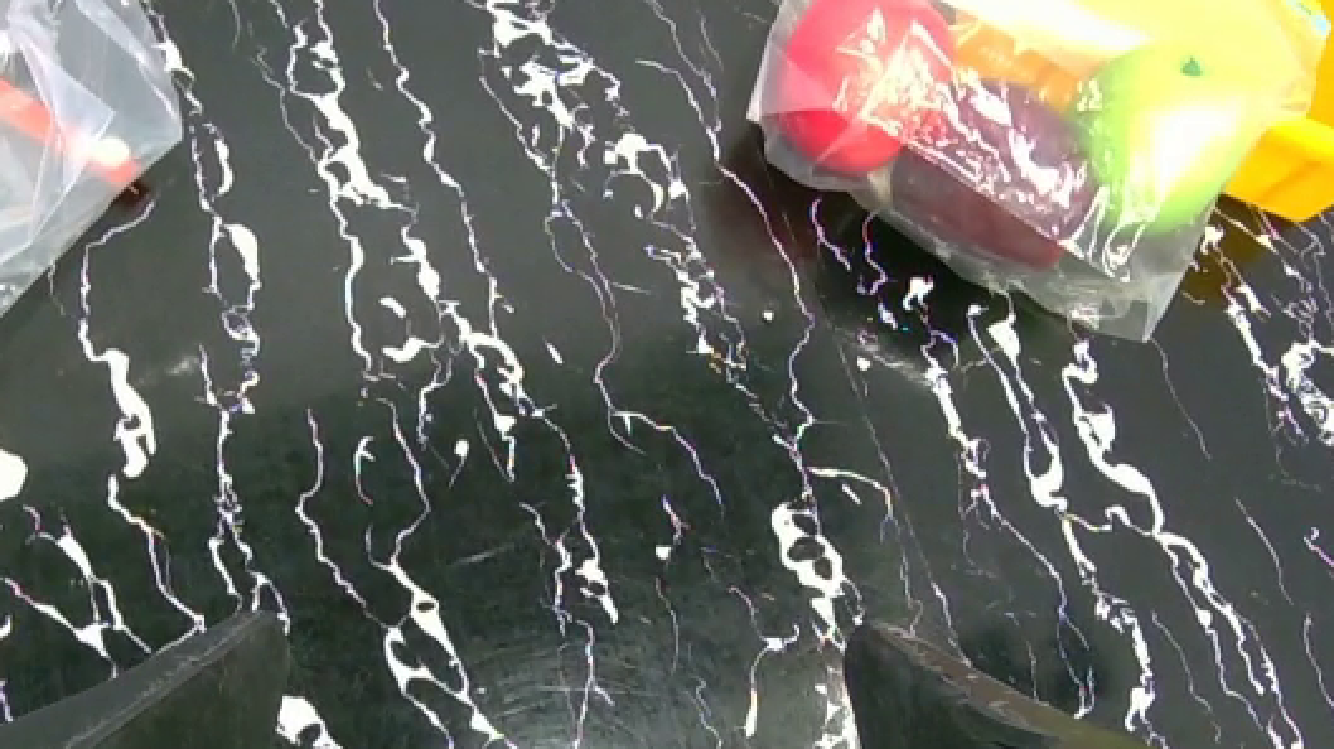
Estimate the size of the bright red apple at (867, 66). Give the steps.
True size ≈ 8.5 cm
Edge pixels: (791, 143), (930, 4)
Apparent size = sqrt((930 - 791)^2 + (143 - 4)^2) = 197 px
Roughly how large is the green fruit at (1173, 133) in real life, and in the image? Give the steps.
True size ≈ 7.8 cm
Edge pixels: (1137, 49), (1207, 211)
Apparent size = sqrt((1207 - 1137)^2 + (211 - 49)^2) = 176 px
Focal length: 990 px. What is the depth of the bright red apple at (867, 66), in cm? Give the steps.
Distance = focal length * true size / apparent size = 990 * 8.5 / 197 = 42.7 cm
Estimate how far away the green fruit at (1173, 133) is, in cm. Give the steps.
Distance = focal length * true size / apparent size = 990 * 7.8 / 176 = 43.9 cm
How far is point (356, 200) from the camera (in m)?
0.419
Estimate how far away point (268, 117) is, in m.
0.423
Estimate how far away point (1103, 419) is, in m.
0.467
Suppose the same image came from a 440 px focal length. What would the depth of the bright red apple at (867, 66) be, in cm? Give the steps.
Distance = focal length * true size / apparent size = 440 * 8.5 / 197 = 19.0 cm
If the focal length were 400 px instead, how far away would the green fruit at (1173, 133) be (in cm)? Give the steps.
Distance = focal length * true size / apparent size = 400 * 7.8 / 176 = 17.7 cm
